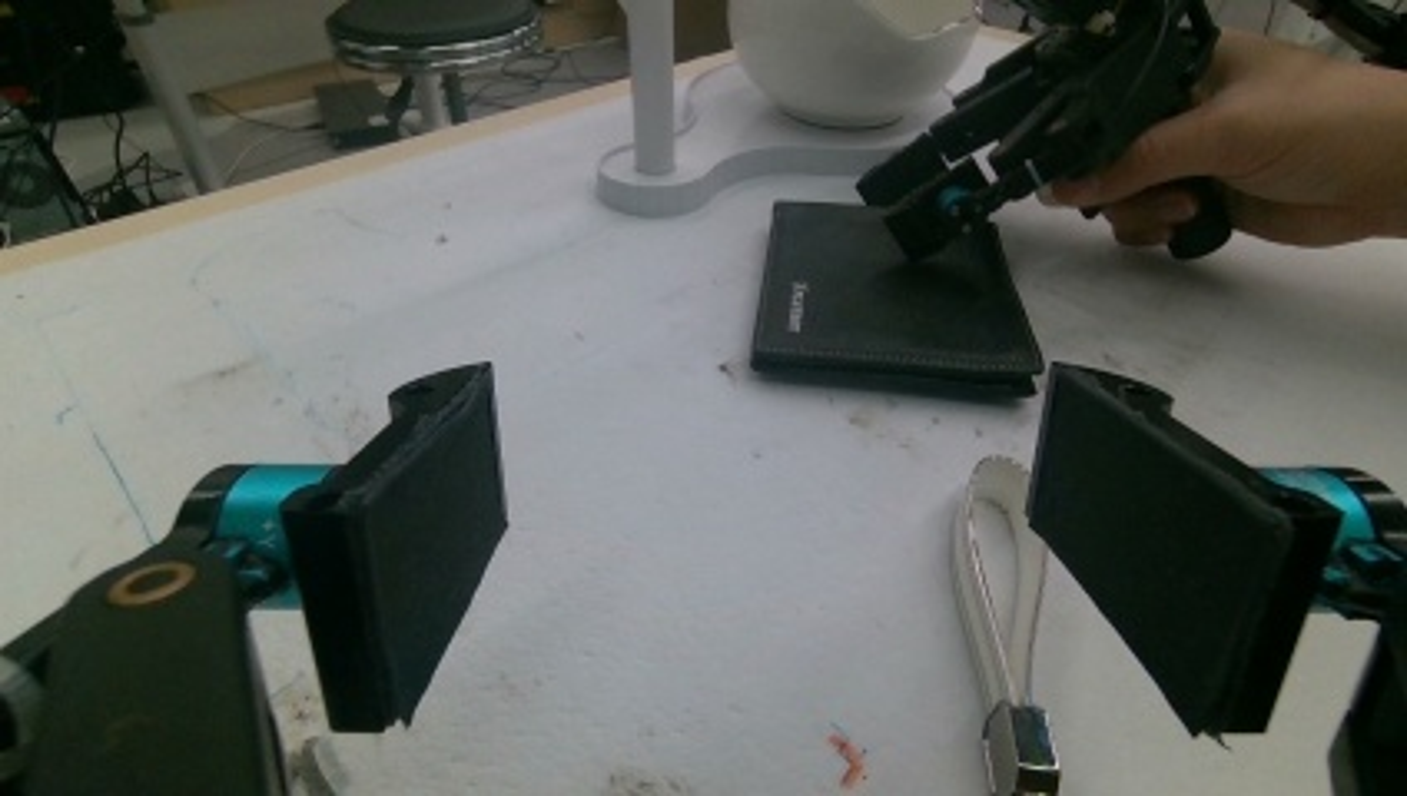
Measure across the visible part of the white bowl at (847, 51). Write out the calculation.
True size ≈ 11.4 cm
Edge pixels: (741, 64), (960, 64)
Size in the image = 960 - 741 = 219 px
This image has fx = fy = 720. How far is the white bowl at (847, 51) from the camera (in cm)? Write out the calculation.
Distance = focal length × true size / size in the image = 720 × 11.4 / 219 = 37.5 cm
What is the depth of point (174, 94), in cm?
144.2
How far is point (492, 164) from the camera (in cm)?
39.4
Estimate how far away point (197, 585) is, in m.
0.063
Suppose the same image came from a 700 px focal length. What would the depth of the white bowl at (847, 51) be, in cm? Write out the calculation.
Distance = focal length × true size / size in the image = 700 × 11.4 / 219 = 36.4 cm
